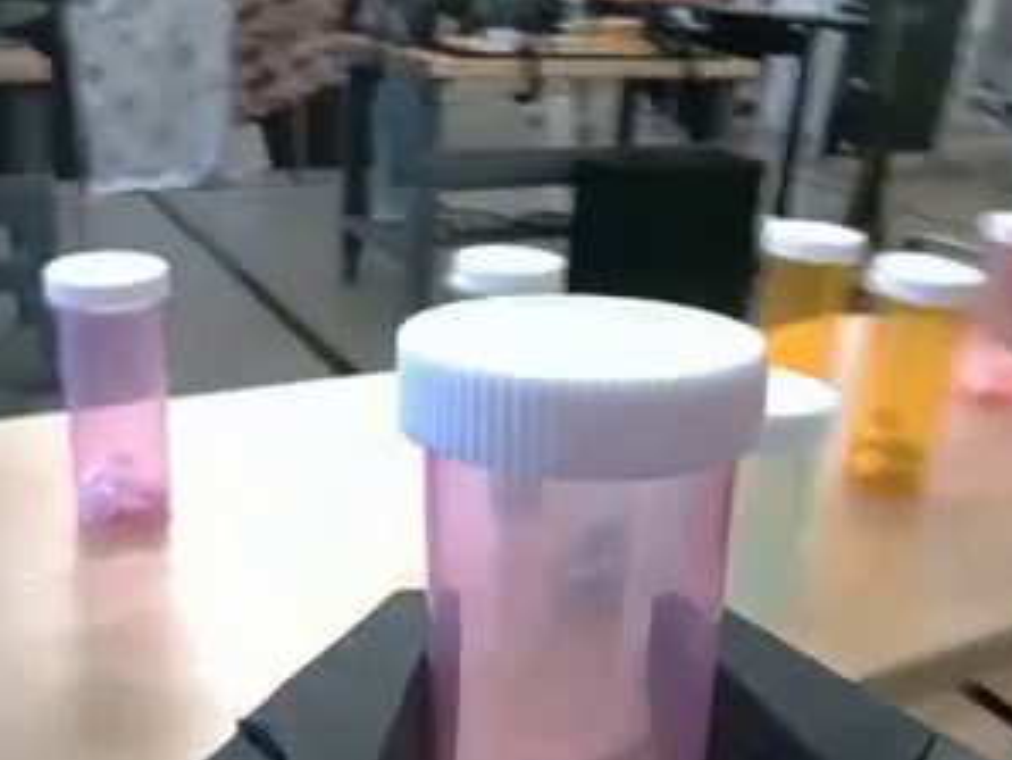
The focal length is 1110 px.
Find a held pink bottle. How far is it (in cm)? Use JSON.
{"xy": [577, 683], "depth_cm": 8.1}
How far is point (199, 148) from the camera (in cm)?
447.6
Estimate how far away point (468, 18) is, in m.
3.260
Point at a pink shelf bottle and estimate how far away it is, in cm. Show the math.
Position in the image: (107, 390)
Endpoints: (66, 397), (168, 397)
Size in the image = 168 − 66 = 102 px
Actual size ≈ 2.3 cm
Depth = focal length × actual size / size in the image = 1110 × 2.3 / 102 = 25.0 cm
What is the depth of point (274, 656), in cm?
22.0
